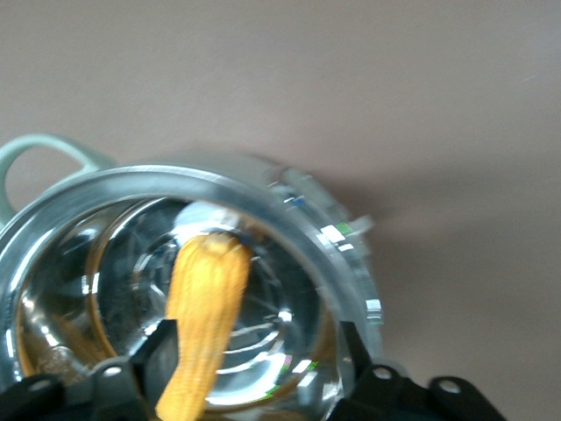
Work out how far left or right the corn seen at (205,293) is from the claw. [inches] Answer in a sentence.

Relative to the jaws, the side-to-side position of the corn seen at (205,293) is 1.7 in to the left.

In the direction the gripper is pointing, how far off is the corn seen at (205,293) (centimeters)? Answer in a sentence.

To be level with the corn seen at (205,293), the gripper must still advance 7.7 cm.

